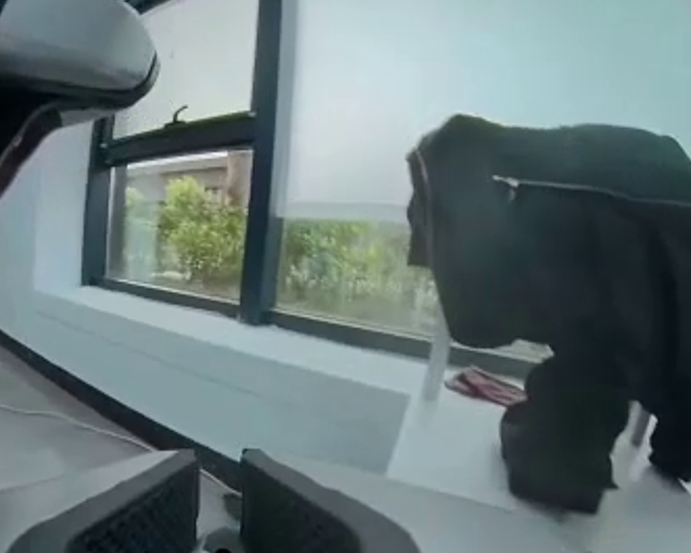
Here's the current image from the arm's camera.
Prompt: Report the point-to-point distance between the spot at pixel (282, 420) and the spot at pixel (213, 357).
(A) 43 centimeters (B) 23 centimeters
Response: (B) 23 centimeters

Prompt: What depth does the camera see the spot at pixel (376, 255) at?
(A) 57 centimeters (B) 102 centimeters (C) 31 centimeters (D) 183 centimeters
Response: (B) 102 centimeters

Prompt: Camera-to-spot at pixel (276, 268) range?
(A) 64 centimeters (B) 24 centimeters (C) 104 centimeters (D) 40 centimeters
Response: (C) 104 centimeters

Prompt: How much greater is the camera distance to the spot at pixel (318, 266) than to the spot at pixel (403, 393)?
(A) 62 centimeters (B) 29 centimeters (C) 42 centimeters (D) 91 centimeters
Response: (C) 42 centimeters

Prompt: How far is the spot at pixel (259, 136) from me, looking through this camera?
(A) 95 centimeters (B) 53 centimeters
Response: (A) 95 centimeters

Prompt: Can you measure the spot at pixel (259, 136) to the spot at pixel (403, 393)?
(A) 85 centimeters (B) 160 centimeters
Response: (A) 85 centimeters

